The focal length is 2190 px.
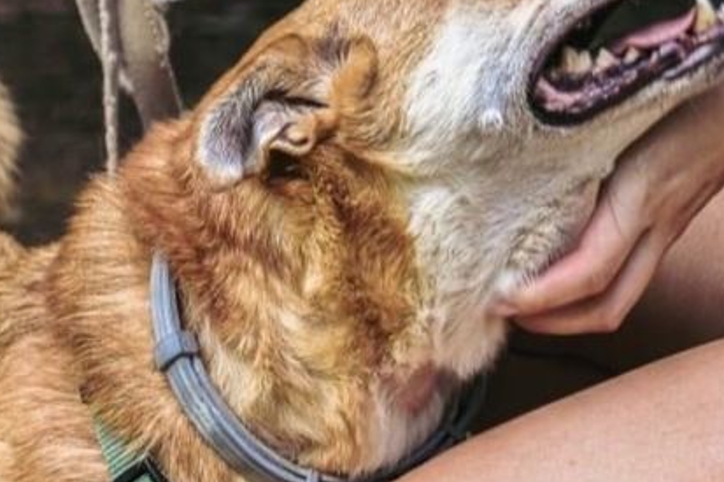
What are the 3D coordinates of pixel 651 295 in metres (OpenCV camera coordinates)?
(0.37, 0.07, 2.82)

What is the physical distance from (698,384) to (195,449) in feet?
1.85

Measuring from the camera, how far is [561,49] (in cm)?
257

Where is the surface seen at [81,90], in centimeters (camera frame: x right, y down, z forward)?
(-77, -41, 604)

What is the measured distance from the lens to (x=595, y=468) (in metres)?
2.26

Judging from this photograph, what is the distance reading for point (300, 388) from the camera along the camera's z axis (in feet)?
7.99

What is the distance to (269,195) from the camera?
244 centimetres

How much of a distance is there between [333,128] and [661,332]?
614 millimetres

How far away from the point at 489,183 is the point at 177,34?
12.7 feet

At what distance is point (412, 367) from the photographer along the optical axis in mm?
2464

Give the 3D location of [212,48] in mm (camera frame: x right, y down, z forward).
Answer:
(-412, -534, 6091)

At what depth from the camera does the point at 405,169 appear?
246 centimetres

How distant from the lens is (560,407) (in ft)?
7.77

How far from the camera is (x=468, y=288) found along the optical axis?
8.07 ft

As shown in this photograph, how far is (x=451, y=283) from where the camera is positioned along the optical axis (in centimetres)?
245

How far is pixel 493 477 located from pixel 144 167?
0.59 m

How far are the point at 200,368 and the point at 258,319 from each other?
8 cm

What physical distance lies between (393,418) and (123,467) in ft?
1.02
